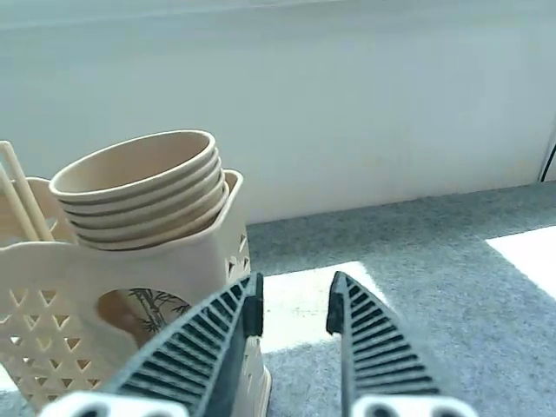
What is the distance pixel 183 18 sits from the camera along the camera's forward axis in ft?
1.21

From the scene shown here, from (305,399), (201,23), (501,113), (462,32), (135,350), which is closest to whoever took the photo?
(135,350)

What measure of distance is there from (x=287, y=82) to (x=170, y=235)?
11.91 inches

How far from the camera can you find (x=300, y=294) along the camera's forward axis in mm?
367

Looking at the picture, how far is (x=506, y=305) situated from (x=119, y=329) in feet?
1.00

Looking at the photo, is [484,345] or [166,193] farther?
[484,345]

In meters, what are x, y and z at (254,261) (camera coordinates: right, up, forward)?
(-0.036, -0.057, 0.421)

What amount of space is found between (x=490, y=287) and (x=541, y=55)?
29.0 cm

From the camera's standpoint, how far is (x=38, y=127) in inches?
15.77

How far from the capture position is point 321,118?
448 mm

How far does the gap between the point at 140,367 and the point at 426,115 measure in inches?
17.87

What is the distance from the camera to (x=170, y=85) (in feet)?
1.32

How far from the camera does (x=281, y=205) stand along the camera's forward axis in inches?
19.39

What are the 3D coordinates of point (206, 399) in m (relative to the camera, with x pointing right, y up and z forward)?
(-0.017, -0.039, 0.080)

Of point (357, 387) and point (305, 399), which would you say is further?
point (305, 399)

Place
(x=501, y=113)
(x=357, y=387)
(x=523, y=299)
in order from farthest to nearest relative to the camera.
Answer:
(x=501, y=113), (x=523, y=299), (x=357, y=387)

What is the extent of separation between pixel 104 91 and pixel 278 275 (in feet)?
0.84

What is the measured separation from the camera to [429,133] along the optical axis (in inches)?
18.86

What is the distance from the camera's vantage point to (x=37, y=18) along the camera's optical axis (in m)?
0.33

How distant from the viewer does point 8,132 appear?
39.8 cm

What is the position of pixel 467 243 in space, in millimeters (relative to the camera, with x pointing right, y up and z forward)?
(192, -37, 420)

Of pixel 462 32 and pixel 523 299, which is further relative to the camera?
pixel 462 32

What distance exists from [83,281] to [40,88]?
0.982 feet
